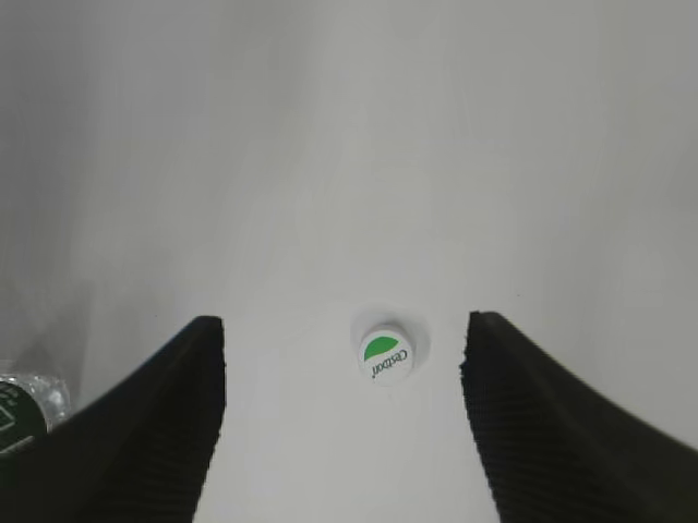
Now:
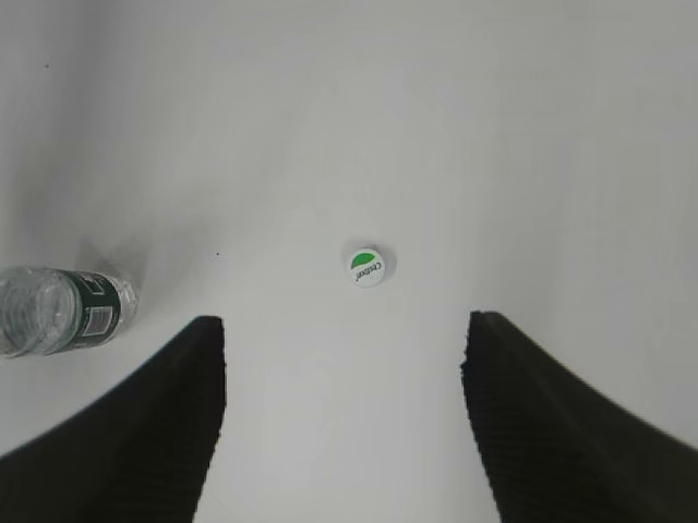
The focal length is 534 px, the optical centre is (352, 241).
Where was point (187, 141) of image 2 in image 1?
[122, 179]
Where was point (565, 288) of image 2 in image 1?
[682, 378]
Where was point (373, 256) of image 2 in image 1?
[396, 341]
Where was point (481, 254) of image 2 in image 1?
[554, 330]
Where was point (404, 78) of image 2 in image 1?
[429, 71]
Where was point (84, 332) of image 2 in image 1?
out of view
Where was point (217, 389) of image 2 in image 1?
on the gripper
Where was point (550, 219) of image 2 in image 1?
[658, 276]
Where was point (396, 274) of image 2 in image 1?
[429, 361]
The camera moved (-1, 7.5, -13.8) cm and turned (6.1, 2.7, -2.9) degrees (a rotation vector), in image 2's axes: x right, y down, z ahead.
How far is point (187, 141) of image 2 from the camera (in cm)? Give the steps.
In image 1: (122, 179)
Lens distortion: small
Without the rotation = (122, 179) rotated by (-6.1, -2.7, 2.9) degrees = (96, 223)
Shift in x = 96 - 187 = -91 px
Pixels from centre = 96 - 352 = -256 px
Depth = (focal length · move right - pixels from centre · move ahead) / shift = (534 · (-1) - (-256) · (-13.8)) / (-91) = (-534 - 3532.8) / (-91) = -4066.8 / (-91) = 44.7 cm
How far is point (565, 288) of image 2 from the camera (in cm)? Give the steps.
In image 1: (682, 378)
Lens distortion: small
Without the rotation = (682, 378) rotated by (-6.1, -2.7, 2.9) degrees = (650, 452)
Shift in y = 452 - 288 = 164 px
Pixels from centre = 452 - 241 = 211 px
Depth = (focal length · move down - pixels from centre · move ahead) / shift = (534 · 7.5 - 211 · (-13.8)) / 164 = (4005 - (-2911.8)) / 164 = 6916.8 / 164 = 42.2 cm
